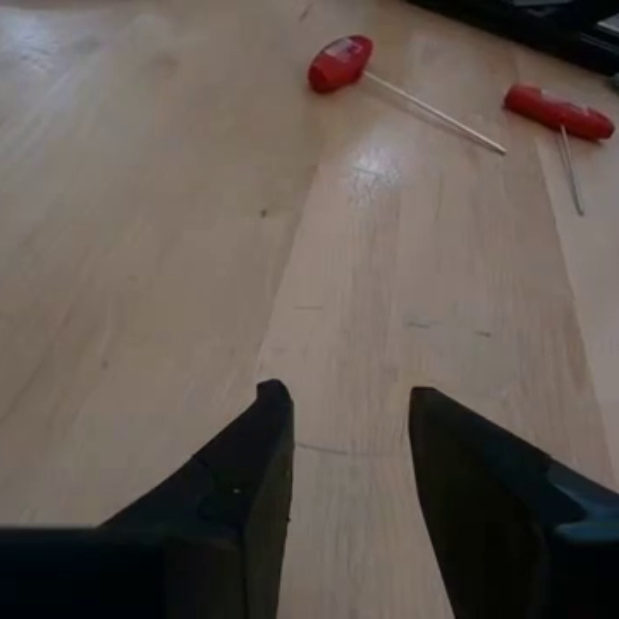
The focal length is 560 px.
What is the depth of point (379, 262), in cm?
23.5
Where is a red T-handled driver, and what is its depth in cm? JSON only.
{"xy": [336, 69], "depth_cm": 31.9}
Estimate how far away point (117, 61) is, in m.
0.288
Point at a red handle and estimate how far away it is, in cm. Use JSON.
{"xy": [530, 102], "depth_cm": 37.3}
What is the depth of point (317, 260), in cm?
22.5
